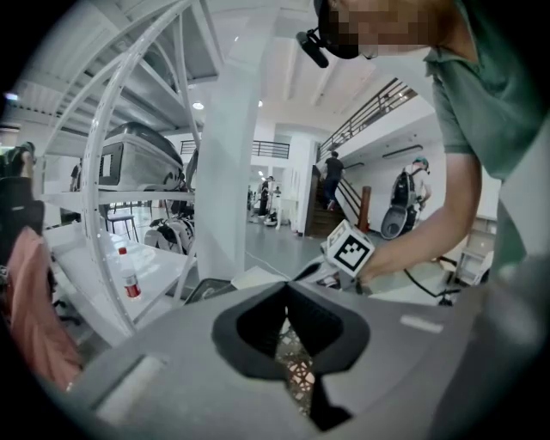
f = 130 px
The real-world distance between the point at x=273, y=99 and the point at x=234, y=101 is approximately five hundred fifty-four centimetres.
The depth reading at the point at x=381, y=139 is two hundred ten centimetres.
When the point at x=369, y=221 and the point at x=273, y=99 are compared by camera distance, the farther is the point at x=273, y=99.
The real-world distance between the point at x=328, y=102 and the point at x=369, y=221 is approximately four hundred sixty-four centimetres.
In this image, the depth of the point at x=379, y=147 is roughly two hundred forty-seven centimetres.
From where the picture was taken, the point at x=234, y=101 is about forty-seven centimetres away.
